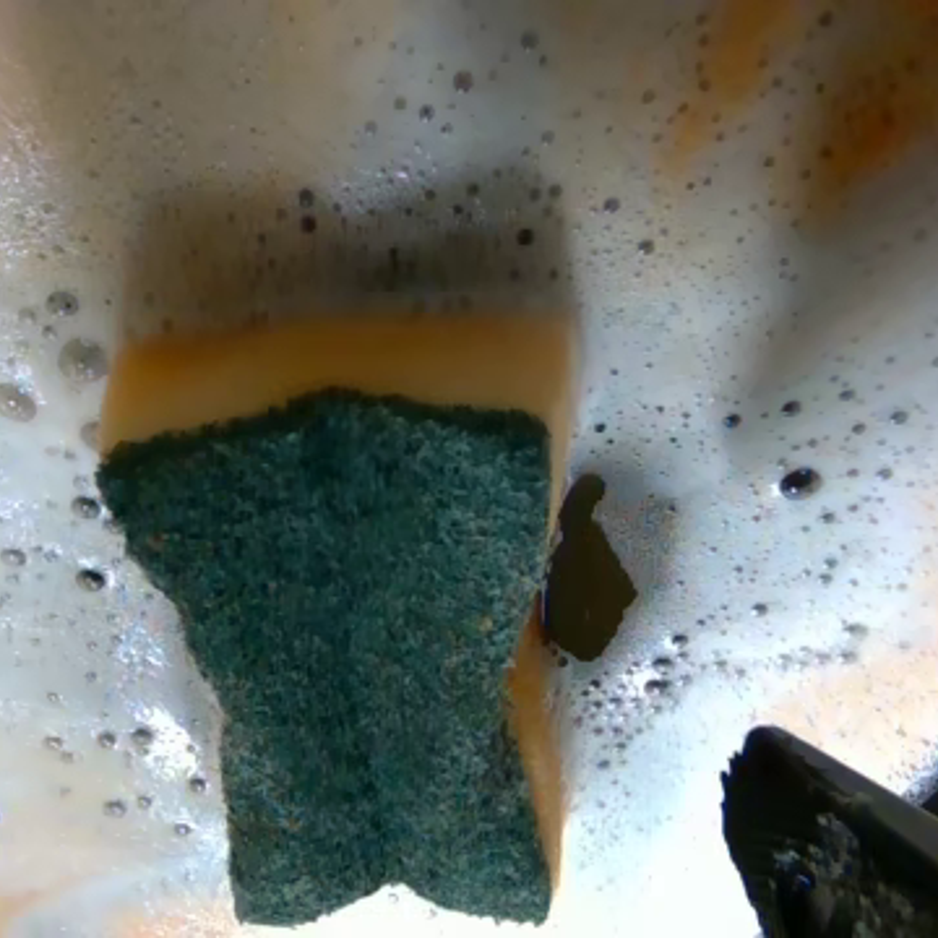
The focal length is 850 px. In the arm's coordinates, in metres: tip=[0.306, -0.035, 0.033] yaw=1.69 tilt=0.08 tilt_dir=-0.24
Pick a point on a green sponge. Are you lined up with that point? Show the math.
Green sponge: pixel (340, 639)
Spot straight below the gripper: (351, 710)
Gap right in the picture: about -0.002 m
Gap up in the picture: about 0.011 m
Picture right, in the arm's axes = (cos(yaw), sin(yaw)) = (cos(1.69), sin(1.69)) = (-0.119, 0.993)
Picture up, in the arm's axes = (-sin(yaw), cos(yaw)) = (-0.993, -0.119)
Move = gap right * picture right + gap up * picture up = -0.002 * (-0.119, 0.993) + 0.011 * (-0.993, -0.119) = (-0.011, -0.003) m
Target = tip + move = (0.306, -0.035) + (-0.011, -0.003) = (0.295, -0.038) m
Length of the move = sqrt((-0.011)^2 + (-0.003)^2) = 0.011 m
Lined up (within 0.02 m)? 0.011 < 0.02, so yes
